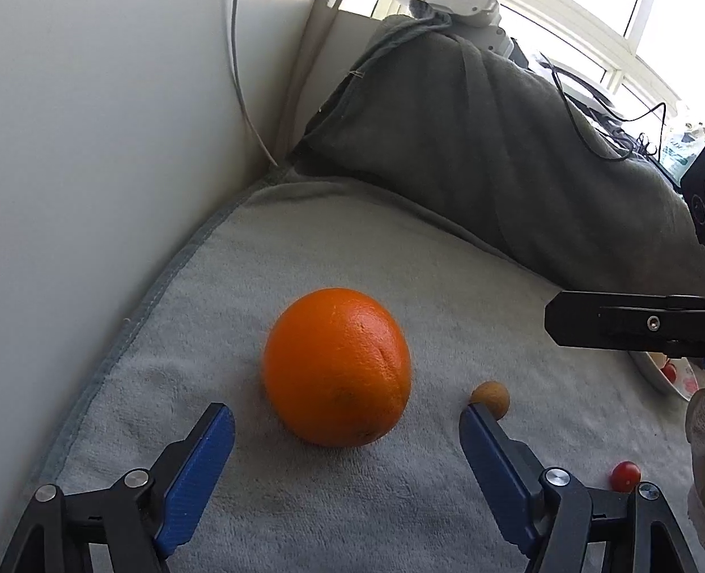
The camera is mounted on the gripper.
the surface at (268, 60) camera depth = 9.4 inches.
deeper object, the surface at (599, 207) vs the surface at (422, 310) = The surface at (599, 207).
distance camera to the surface at (551, 145) = 11.0 inches.
the surface at (472, 139) observed depth = 12.1 inches.
depth of the surface at (164, 374) = 5.6 inches.
the surface at (495, 293) distance to camera = 11.8 inches.
